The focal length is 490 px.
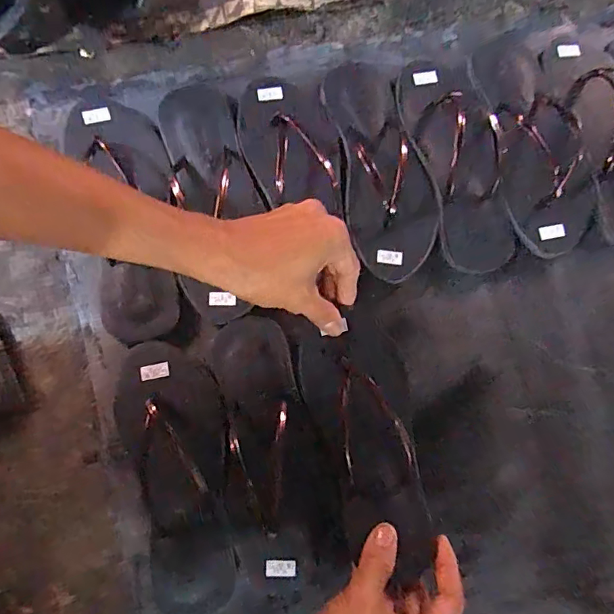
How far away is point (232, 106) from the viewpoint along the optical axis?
0.488 metres

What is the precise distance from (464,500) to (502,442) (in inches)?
2.59

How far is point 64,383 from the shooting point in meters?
0.446

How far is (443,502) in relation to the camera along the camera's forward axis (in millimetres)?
419

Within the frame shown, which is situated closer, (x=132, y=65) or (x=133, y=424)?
(x=133, y=424)

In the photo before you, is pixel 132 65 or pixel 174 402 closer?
pixel 174 402

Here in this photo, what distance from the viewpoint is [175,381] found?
44.7cm

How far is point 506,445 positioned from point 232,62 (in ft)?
1.516

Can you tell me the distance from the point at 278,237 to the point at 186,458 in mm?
219

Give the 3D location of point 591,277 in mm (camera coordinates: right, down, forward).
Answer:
(280, -29, 487)

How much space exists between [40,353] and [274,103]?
1.063 ft

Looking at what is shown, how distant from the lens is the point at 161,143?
48.3 centimetres

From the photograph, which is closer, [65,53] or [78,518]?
[78,518]

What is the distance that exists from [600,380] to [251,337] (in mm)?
336

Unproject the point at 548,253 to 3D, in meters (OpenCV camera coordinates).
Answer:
(0.236, -0.052, 0.485)

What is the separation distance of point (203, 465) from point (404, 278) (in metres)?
0.250

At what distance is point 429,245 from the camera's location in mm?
474

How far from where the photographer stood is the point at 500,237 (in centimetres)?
48.4

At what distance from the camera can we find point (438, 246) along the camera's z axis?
47.7cm

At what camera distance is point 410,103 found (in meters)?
0.505

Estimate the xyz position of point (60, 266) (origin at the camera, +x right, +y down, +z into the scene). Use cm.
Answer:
(-23.2, -3.8, 46.5)
